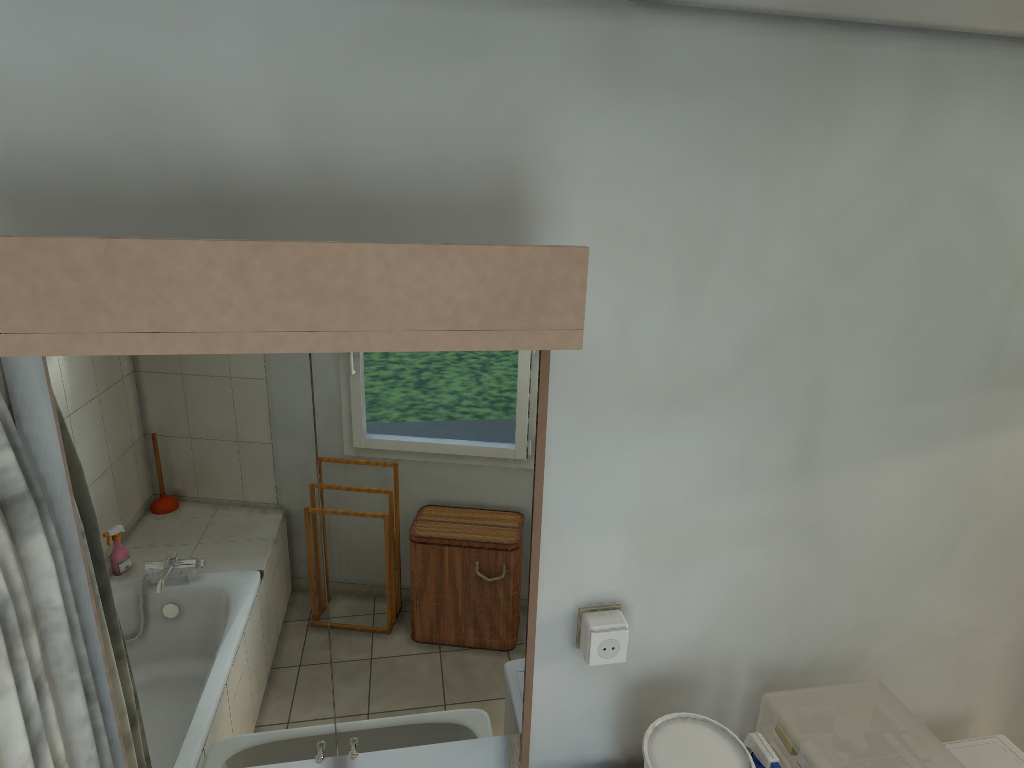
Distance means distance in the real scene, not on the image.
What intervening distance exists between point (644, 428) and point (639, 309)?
0.25 metres

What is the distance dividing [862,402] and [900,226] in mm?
367

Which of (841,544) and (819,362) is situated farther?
(841,544)

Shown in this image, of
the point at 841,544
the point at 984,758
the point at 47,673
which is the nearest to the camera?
the point at 47,673

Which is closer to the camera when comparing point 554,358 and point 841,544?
point 554,358

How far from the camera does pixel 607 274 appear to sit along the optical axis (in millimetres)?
1129

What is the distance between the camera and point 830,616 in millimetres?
1486

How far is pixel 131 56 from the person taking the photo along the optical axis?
0.90 meters

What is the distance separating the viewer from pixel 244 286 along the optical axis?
2.421 feet

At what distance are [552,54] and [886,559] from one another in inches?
53.13

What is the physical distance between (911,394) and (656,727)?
89.4cm

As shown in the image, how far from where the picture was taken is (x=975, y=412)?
137.6 centimetres

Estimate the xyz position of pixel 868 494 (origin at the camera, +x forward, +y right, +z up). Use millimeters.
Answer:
(1393, 812, -252)

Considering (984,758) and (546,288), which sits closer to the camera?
(546,288)

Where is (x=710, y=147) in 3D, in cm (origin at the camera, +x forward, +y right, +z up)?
(109.2, 35.5, 42.3)

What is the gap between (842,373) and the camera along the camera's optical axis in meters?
1.28

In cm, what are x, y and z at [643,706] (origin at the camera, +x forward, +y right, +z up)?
(146.6, 31.5, -77.4)

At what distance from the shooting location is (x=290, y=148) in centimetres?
97.5

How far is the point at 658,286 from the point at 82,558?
1174 mm

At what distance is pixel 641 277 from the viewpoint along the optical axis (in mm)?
1143

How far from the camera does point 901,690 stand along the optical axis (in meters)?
1.61

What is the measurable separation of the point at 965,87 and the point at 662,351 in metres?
0.74

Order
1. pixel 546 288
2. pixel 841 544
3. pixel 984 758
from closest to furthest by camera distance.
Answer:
pixel 546 288, pixel 841 544, pixel 984 758
